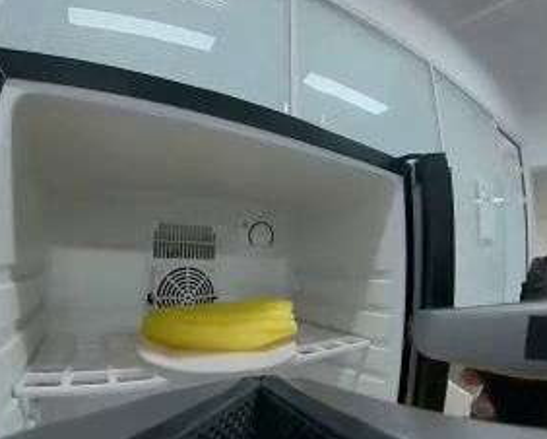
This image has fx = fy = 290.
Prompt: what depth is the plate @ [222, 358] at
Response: roughly 0.243 m

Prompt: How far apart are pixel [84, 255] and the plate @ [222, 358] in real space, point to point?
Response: roughly 0.205 m

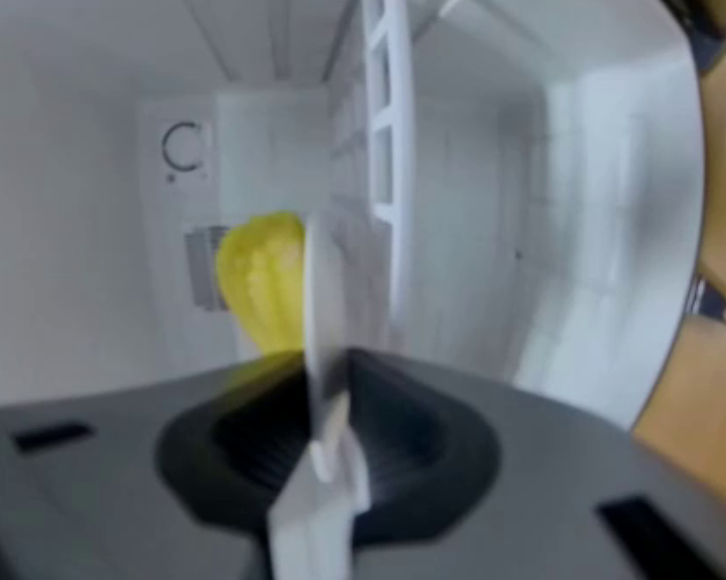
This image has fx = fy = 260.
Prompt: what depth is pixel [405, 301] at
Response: roughly 0.121 m

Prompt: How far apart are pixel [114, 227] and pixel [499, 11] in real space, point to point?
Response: roughly 0.293 m

